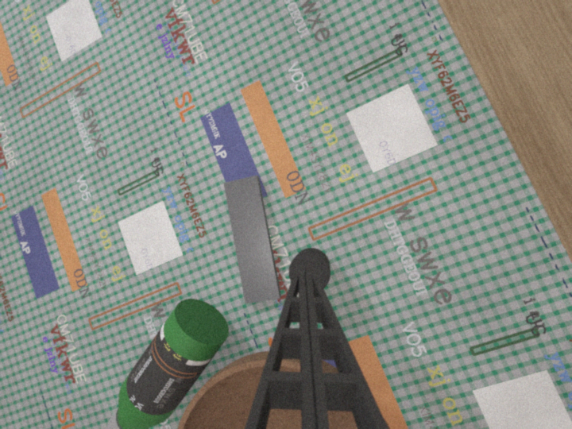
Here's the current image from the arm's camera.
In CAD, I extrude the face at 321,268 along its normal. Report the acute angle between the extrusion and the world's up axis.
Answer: 0°
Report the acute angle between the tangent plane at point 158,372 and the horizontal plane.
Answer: 1°
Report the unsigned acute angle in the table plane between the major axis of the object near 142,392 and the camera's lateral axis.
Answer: 54°
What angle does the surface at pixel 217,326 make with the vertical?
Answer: 0°
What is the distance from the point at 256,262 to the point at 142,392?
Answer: 0.116 meters
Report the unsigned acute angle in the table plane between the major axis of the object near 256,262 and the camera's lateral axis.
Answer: 79°
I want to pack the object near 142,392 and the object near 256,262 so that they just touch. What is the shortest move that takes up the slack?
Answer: 0.023 meters
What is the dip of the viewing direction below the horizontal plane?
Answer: 80°
